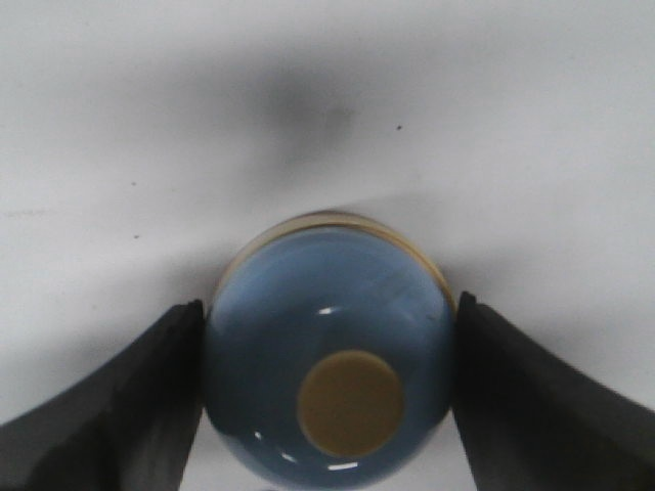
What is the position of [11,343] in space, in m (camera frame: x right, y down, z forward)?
(-0.081, 0.031, 0.129)

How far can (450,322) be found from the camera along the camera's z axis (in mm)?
109

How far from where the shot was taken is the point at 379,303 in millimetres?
96

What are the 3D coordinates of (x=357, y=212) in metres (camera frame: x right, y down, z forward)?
(0.008, -0.003, 0.137)

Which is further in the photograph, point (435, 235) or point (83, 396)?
point (435, 235)

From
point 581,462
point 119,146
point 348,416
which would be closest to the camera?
point 581,462

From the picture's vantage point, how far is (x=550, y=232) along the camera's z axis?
14.4 cm

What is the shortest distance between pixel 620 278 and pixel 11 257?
0.546 feet

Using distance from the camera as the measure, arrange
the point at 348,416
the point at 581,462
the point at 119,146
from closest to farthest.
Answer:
the point at 581,462, the point at 348,416, the point at 119,146

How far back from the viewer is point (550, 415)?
0.078 m

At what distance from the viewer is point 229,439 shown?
99 mm

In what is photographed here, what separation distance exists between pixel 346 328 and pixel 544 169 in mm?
83

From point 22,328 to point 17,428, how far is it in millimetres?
71

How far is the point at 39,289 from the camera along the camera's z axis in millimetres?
128

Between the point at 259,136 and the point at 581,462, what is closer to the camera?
the point at 581,462

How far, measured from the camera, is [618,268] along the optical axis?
0.485ft

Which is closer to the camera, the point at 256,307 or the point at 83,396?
the point at 83,396

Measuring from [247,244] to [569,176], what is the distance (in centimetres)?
9.2

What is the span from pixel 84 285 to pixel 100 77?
5.3 centimetres

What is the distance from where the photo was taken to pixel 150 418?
86 millimetres

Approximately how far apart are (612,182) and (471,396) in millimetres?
81

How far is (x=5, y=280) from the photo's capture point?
5.01 inches

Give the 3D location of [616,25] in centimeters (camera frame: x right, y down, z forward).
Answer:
(8.0, -5.5, 14.1)
